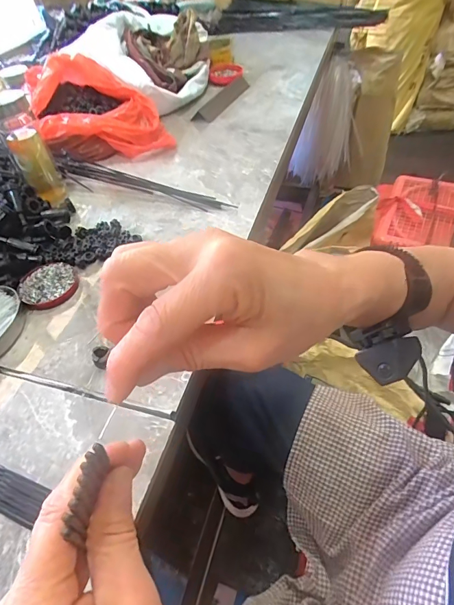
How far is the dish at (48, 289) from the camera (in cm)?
55.0
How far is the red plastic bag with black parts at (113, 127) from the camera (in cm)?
80.5
